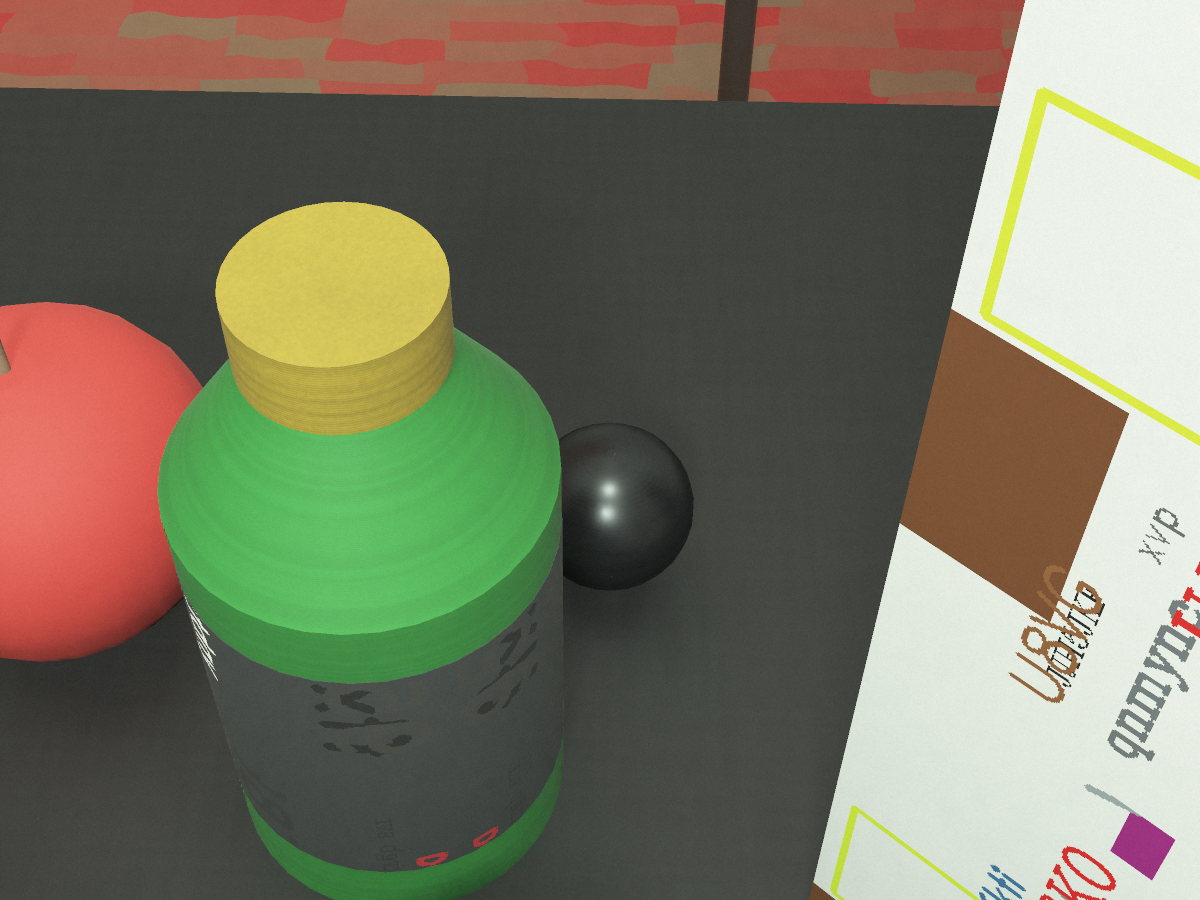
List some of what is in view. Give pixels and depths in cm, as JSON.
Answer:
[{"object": "bottle", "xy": [372, 562], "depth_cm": 23.3}]

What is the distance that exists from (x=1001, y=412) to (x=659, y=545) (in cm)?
14.8

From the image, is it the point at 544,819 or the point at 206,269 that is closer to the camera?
the point at 544,819

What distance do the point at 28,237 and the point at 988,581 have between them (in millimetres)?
279

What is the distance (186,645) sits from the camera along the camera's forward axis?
0.337 metres

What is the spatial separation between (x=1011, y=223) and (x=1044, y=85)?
0.054 ft

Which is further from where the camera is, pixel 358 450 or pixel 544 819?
pixel 544 819

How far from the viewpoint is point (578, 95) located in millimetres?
1684

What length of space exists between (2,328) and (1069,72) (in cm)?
21.3

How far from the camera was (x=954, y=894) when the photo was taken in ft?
0.829

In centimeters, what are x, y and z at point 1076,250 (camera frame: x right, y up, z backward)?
(4.5, 1.9, -16.3)

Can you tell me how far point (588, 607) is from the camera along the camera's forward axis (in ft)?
1.126

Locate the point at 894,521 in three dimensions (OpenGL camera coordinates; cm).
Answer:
(6.0, -1.5, -35.8)

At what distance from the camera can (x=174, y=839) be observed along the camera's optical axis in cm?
31.1

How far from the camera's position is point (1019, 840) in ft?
0.760

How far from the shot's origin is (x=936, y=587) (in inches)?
8.30

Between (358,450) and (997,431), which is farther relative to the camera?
(358,450)

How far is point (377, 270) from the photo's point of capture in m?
0.226
